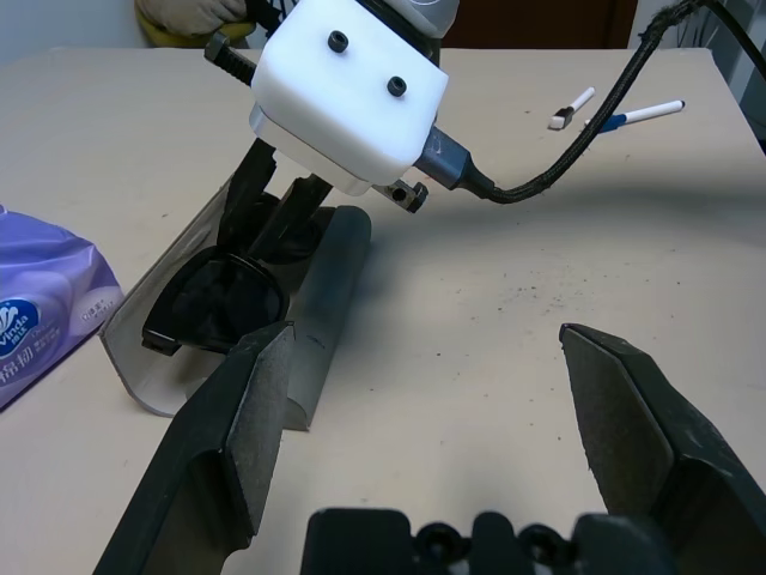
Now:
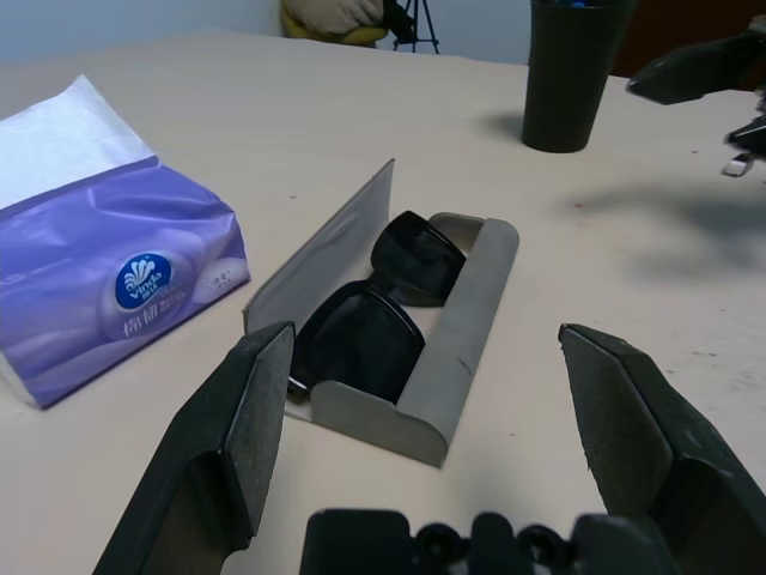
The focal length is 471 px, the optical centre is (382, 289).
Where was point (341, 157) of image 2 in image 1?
[209, 168]
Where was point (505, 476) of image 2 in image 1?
[365, 424]
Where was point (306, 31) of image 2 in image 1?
[169, 35]
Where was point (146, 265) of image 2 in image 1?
[8, 311]
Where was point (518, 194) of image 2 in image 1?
hidden
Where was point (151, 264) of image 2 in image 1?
[13, 309]
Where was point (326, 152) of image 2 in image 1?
[193, 165]
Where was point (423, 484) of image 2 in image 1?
[296, 448]
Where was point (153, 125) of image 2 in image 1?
[7, 164]
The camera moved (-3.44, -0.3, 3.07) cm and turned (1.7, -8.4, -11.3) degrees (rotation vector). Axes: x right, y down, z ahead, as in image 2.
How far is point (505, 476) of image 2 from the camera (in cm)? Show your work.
Same point in image 1: (365, 424)
Lens distortion: small
With the camera's turn undone = (365, 424) rotated by (-1.7, 8.4, 11.3) degrees = (406, 440)
Disparity in x = 406 − 505 = -99 px
Pixels from centre = 406 − 382 = 24 px
Depth = (focal length × move right − pixels from centre × move ahead) ÷ disparity = (471 × (-3.44) − 24 × 3.07) ÷ (-99) = (-1620.24 − 73.68) ÷ (-99) = -1693.92 ÷ (-99) = 17.1 cm
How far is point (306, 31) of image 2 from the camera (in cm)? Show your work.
Same point in image 1: (169, 35)
Lens distortion: small
With the camera's turn undone = (169, 35) rotated by (-1.7, 8.4, 11.3) degrees = (298, 36)
Disparity in x = 298 − 306 = -8 px, too small to triangulate
Estimated depth ≈ 153.5 cm
